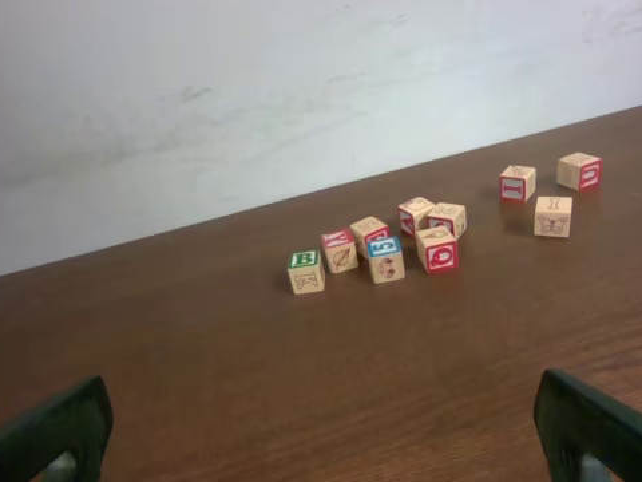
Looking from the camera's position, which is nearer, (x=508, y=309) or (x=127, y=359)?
(x=508, y=309)

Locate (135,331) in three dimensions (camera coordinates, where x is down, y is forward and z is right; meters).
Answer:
(0.089, 0.429, -0.182)

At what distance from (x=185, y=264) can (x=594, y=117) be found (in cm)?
63.8

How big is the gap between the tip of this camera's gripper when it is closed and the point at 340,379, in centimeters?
23.7

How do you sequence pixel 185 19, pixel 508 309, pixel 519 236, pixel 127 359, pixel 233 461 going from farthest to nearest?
pixel 185 19
pixel 519 236
pixel 127 359
pixel 508 309
pixel 233 461

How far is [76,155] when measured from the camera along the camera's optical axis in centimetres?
54.8

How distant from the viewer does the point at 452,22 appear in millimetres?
555

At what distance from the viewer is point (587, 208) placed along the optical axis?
0.450 metres

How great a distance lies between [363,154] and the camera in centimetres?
61.9

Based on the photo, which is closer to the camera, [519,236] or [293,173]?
[519,236]

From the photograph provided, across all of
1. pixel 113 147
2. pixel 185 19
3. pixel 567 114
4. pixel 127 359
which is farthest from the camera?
pixel 567 114

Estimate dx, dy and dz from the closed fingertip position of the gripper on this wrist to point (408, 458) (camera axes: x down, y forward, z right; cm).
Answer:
(9.6, 16.2, 5.2)

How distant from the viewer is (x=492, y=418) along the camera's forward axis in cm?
26.8

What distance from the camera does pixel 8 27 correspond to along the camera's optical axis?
47.3cm

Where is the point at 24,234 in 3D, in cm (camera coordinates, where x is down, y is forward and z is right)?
(-0.8, 58.4, -39.8)

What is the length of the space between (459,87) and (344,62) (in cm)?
16.8

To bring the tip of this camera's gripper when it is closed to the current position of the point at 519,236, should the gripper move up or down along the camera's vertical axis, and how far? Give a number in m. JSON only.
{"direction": "up", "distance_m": 0.039}

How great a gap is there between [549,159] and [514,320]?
32.3 cm

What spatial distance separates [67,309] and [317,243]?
294 mm

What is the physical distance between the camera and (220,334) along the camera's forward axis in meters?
0.397

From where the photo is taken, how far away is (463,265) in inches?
16.06

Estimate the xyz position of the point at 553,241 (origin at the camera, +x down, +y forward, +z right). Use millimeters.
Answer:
(1, 412, 223)

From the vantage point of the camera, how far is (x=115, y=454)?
305 millimetres

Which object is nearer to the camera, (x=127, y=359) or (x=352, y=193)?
(x=127, y=359)

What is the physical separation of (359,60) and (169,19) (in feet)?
0.762

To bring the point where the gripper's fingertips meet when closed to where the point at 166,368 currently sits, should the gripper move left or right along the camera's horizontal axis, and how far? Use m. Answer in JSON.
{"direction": "left", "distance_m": 0.132}

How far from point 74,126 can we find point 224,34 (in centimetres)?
21.5
